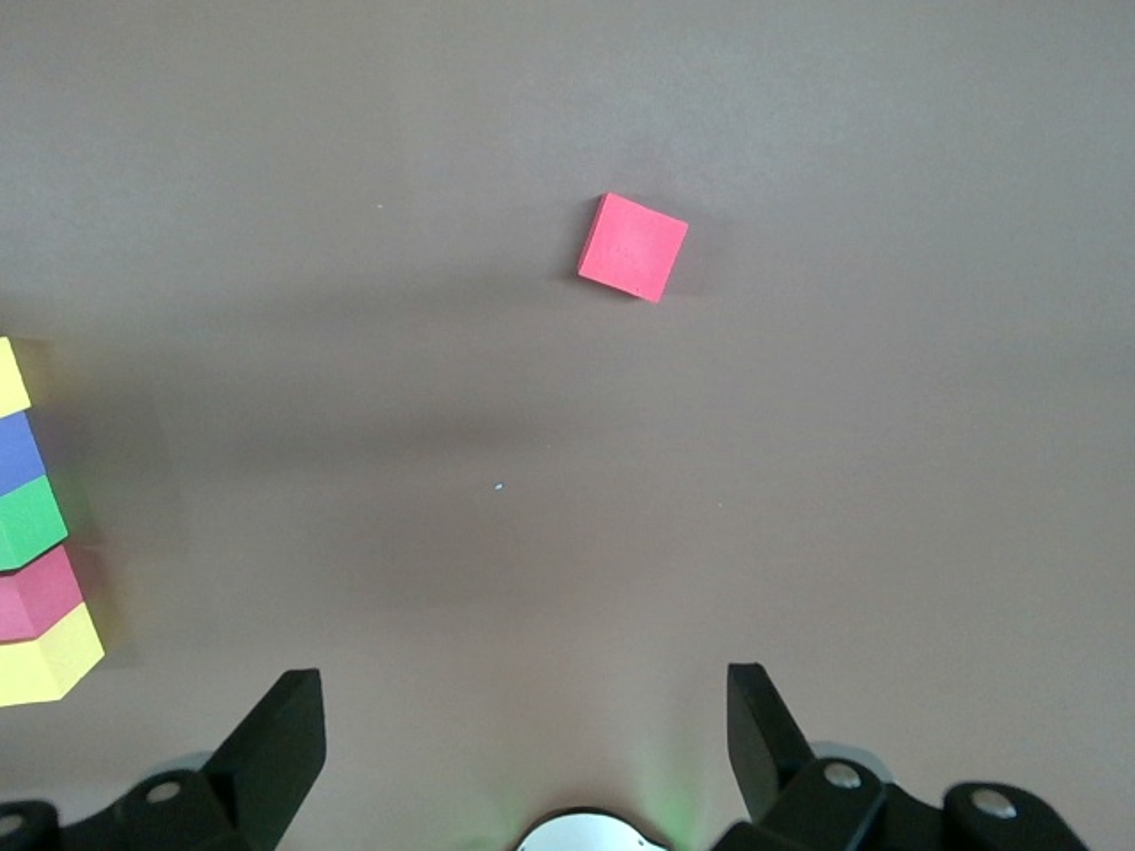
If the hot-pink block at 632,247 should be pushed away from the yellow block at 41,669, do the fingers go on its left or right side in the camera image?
Left
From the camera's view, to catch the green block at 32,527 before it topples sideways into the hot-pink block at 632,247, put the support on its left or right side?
Right
